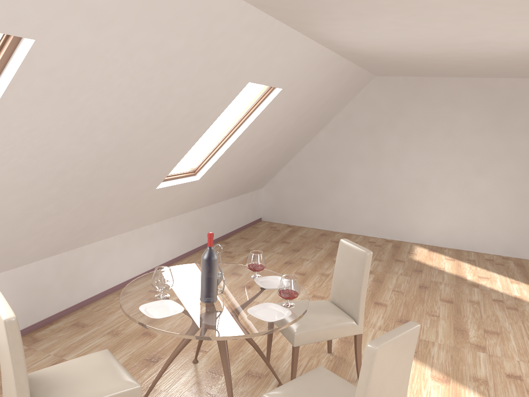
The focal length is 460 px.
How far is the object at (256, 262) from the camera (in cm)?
327.8
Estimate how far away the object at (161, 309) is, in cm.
264.3
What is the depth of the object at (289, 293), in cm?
281.3
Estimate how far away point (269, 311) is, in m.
2.664
